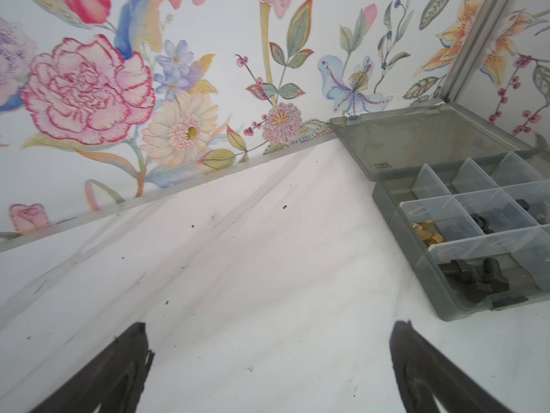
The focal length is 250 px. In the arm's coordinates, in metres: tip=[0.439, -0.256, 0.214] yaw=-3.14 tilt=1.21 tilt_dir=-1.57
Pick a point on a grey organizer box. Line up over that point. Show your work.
Grey organizer box: at (448, 167)
Where the gripper would land: (269, 399)
Offset right in the image ≈ 0.281 m
Offset up in the image ≈ 0.267 m
Image right, in the arm's axes = (cos(yaw), sin(yaw)) = (cos(-3.14), sin(-3.14)) = (-1.000, -0.002)
Image up, in the arm's axes = (-sin(yaw), cos(yaw)) = (0.002, -1.000)
Move = offset right × image right + offset up × image up = 0.281 × (-1.000, -0.002) + 0.267 × (0.002, -1.000) = (-0.280, -0.268) m
Target = tip + move = (0.439, -0.256) + (-0.280, -0.268) = (0.159, -0.524) m
Distance to move = √((-0.280)² + (-0.268)²) = 0.388 m
Lined up already (within 0.02 m)? 0.388 ≥ 0.02, so no
